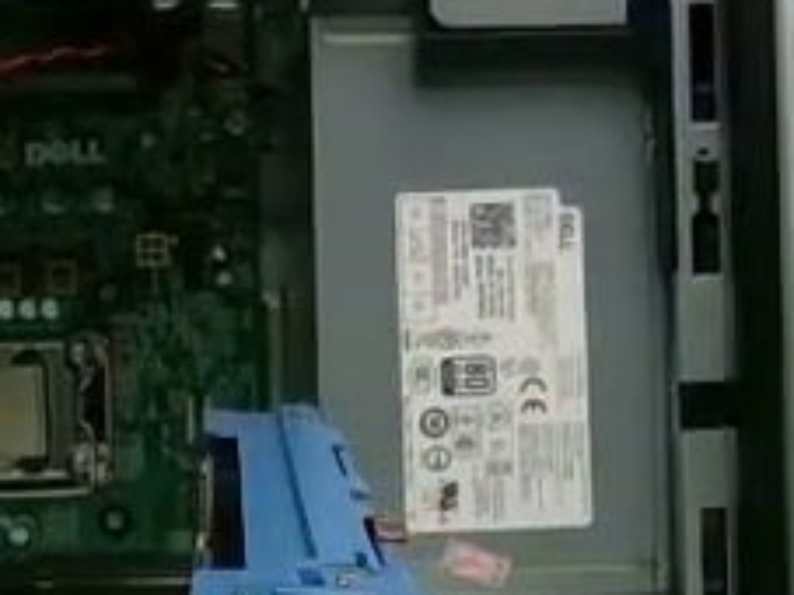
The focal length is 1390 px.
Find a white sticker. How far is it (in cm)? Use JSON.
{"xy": [494, 442], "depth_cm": 31.5}
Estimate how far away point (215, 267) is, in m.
0.453
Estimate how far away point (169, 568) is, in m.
0.453
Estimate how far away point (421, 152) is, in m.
0.316
